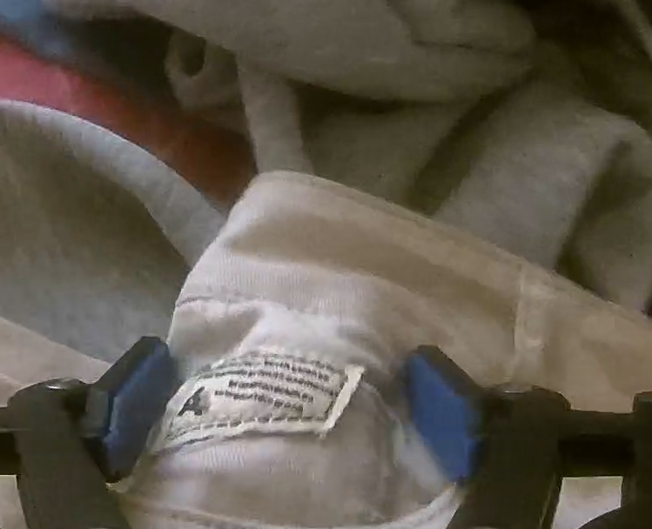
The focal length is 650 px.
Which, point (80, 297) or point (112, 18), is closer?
point (80, 297)

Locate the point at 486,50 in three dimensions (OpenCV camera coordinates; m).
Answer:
(0.043, -0.056, 0.164)

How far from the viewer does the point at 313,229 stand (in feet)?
0.433

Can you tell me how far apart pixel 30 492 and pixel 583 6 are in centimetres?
17.0

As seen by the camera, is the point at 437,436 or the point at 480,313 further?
the point at 480,313

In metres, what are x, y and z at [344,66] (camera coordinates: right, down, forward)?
(0.005, -0.049, 0.159)

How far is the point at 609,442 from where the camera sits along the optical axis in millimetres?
86

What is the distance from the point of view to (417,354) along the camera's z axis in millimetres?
123

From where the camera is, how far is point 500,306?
140mm

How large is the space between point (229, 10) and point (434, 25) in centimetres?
5.1

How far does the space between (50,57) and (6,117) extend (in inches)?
1.38

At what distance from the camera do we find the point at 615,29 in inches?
6.47

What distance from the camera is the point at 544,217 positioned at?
0.165 m

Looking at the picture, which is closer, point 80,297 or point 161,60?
point 80,297

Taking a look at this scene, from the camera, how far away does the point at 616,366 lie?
0.144 m

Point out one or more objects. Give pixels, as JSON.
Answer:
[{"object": "white label", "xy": [265, 398]}]

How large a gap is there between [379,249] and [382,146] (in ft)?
0.162

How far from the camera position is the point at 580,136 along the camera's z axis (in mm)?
165
